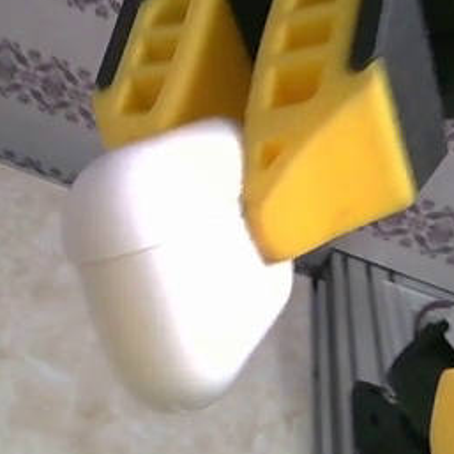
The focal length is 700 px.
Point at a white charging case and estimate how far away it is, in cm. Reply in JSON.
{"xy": [186, 299], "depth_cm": 10.6}
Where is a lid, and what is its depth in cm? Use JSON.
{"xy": [143, 193], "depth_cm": 10.5}
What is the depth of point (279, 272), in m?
0.133
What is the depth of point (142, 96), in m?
0.160
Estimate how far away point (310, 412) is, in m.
0.593
